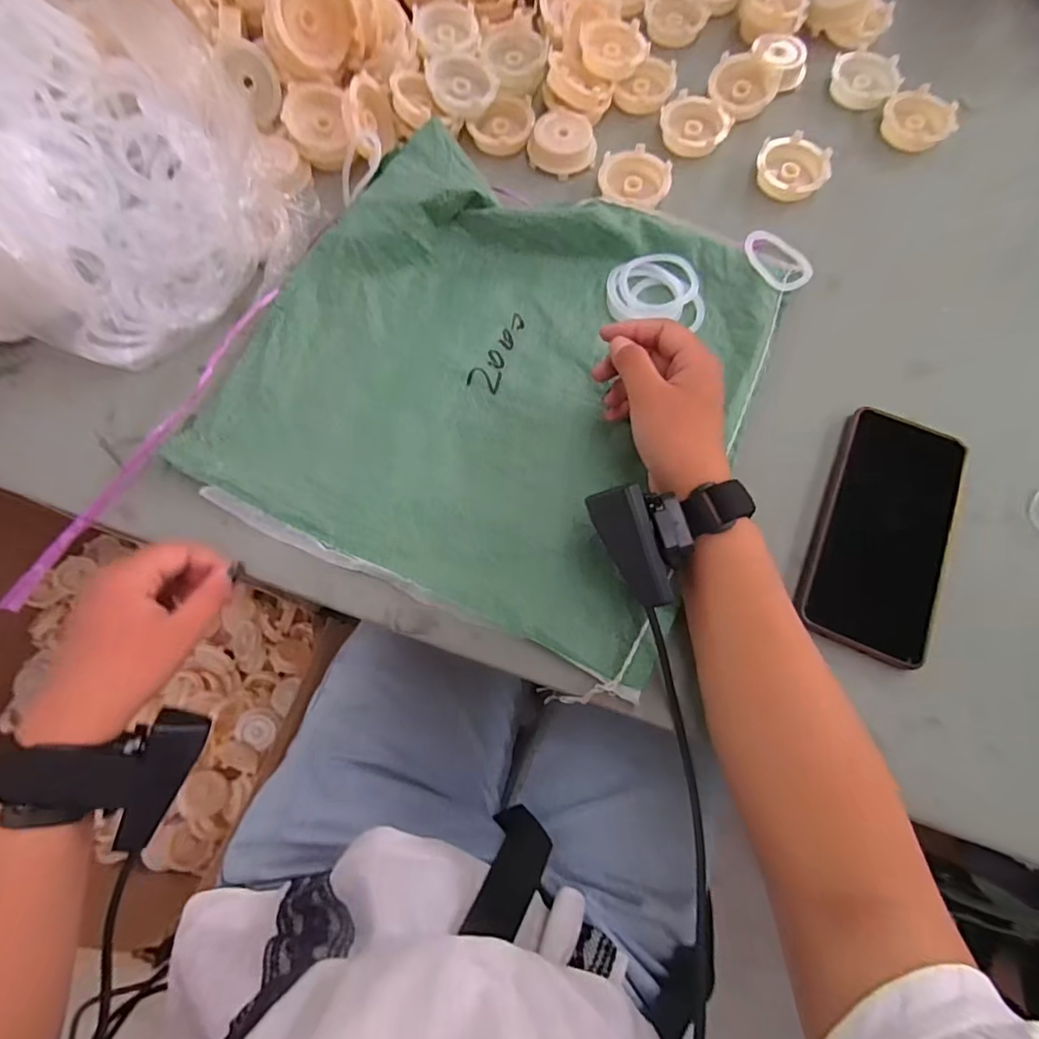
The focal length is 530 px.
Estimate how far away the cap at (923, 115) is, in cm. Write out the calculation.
Endpoints: (879, 121), (959, 121)
True size: about 6.9 cm
Size in pixels = 959 - 879 = 80 px
Distance = focal length * true size / size in pixels = 530 * 6.9 / 80 = 45.7 cm
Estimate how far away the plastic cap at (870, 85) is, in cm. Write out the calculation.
Endpoints: (829, 80), (903, 80)
True size: about 6.6 cm
Size in pixels = 903 - 829 = 74 px
Distance = focal length * true size / size in pixels = 530 * 6.6 / 74 = 47.3 cm
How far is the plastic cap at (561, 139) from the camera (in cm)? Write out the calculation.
Endpoints: (526, 143), (597, 143)
True size: about 5.8 cm
Size in pixels = 597 - 526 = 71 px
Distance = focal length * true size / size in pixels = 530 * 5.8 / 71 = 43.3 cm
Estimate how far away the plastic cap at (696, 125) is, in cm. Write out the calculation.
Endpoints: (659, 124), (733, 124)
True size: about 6.3 cm
Size in pixels = 733 - 659 = 74 px
Distance = focal length * true size / size in pixels = 530 * 6.3 / 74 = 45.1 cm
